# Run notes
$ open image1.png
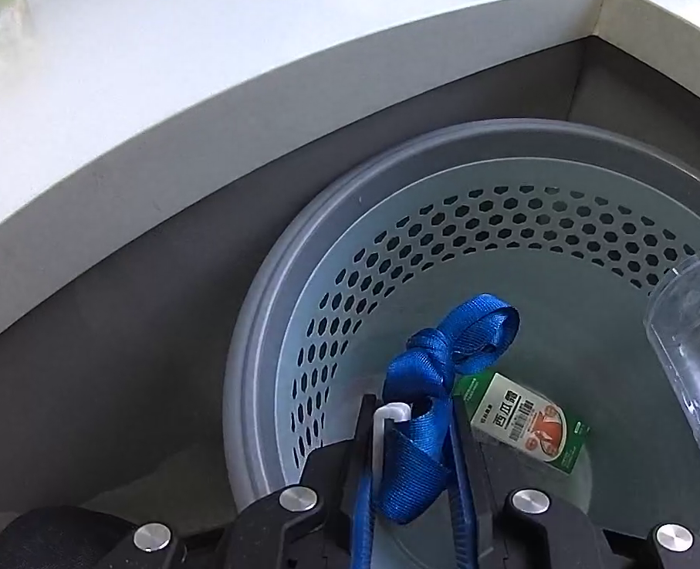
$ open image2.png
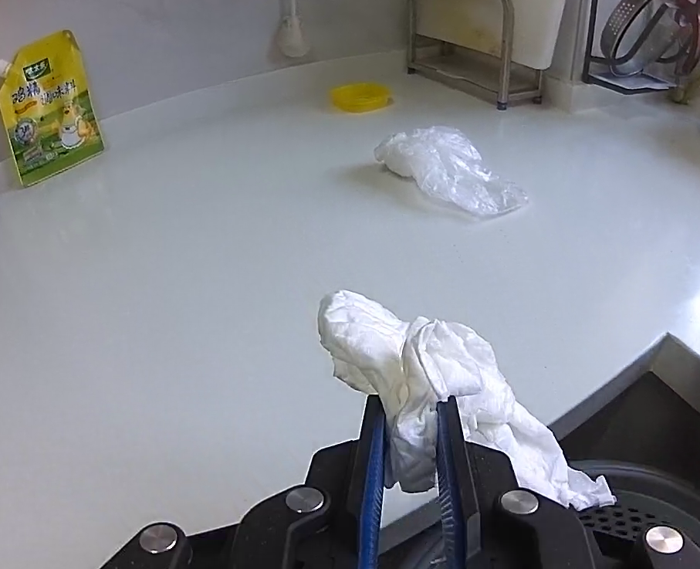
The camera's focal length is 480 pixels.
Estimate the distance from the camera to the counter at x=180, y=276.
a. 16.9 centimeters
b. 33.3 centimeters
b. 33.3 centimeters
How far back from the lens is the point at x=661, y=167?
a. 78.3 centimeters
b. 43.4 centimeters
b. 43.4 centimeters
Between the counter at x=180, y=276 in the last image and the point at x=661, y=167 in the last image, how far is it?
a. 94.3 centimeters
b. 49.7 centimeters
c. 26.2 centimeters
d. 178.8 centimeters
b. 49.7 centimeters
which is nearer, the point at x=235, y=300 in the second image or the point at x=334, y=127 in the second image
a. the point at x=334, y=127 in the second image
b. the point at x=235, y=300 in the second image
b. the point at x=235, y=300 in the second image
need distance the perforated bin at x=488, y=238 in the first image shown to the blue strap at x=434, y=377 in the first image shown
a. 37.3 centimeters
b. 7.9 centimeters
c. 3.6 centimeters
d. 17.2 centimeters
d. 17.2 centimeters
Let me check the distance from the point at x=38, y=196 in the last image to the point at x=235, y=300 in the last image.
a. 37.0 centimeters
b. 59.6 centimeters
a. 37.0 centimeters
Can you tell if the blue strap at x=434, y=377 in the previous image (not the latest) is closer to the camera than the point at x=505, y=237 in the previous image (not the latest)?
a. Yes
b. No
a. Yes
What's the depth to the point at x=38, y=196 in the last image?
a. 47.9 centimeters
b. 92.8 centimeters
a. 47.9 centimeters
